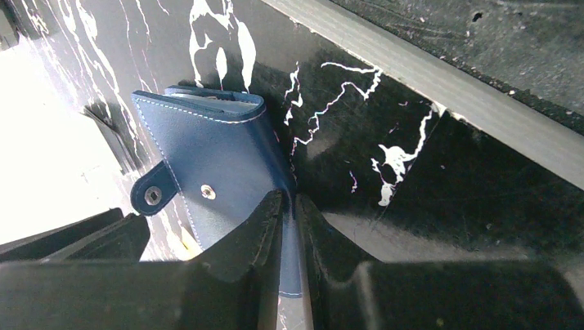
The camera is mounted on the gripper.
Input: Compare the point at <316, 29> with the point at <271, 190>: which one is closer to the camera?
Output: point at <316, 29>
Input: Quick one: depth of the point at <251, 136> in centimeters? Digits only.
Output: 12.9
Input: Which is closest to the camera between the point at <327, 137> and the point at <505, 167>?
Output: point at <505, 167>
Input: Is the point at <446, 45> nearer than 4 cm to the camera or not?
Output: No.
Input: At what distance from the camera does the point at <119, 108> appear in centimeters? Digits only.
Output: 28.0
